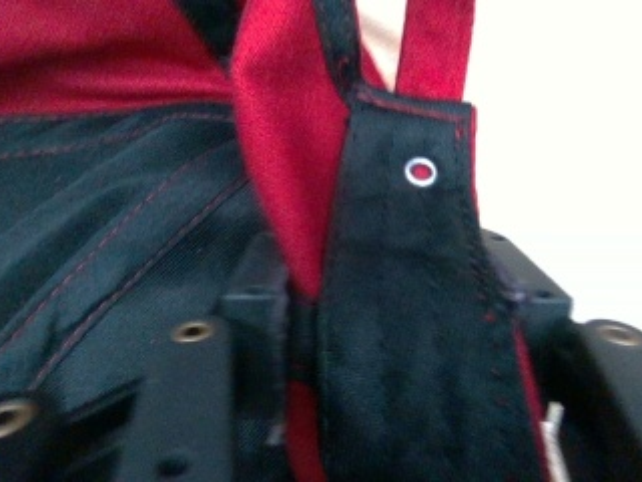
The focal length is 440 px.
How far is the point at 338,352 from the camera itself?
7.5 cm

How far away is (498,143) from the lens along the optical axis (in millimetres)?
138

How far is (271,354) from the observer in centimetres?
7.6

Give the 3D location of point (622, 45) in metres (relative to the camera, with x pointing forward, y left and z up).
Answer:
(0.158, -0.113, 0.073)

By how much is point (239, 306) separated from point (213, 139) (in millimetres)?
98

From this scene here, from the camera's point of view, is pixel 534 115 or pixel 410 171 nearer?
pixel 410 171

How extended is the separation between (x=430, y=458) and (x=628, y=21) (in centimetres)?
18.5

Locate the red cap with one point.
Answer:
[61,49]

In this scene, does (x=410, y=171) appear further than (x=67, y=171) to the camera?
No

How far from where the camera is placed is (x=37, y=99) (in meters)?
0.162

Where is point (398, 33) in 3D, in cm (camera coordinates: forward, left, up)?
(14.8, -2.7, 7.1)

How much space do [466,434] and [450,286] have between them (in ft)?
0.082

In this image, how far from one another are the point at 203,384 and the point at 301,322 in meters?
0.028

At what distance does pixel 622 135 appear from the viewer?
5.56 inches

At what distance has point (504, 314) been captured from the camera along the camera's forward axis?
2.86 inches

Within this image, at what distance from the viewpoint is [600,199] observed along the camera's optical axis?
0.131m

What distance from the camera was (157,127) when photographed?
0.162 metres
